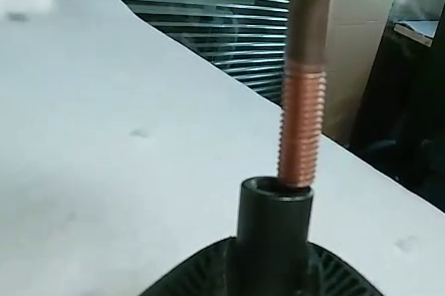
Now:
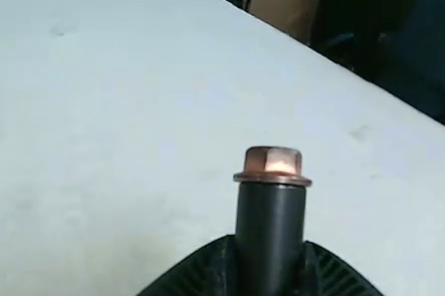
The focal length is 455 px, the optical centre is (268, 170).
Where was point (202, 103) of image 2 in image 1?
hidden
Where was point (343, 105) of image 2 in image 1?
[386, 214]
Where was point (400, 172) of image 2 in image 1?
[444, 286]
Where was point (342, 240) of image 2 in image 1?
out of view
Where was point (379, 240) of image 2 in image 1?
out of view
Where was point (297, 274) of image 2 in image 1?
on the gripper
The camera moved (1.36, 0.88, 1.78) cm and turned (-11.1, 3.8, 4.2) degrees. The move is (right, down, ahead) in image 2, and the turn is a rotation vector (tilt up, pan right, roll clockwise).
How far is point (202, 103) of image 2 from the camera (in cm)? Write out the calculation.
In image 1: hidden, so can't triangulate
Estimated depth ≈ 35.5 cm
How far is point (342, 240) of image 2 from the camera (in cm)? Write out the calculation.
In image 1: out of view, so can't triangulate
Estimated depth ≈ 28.5 cm
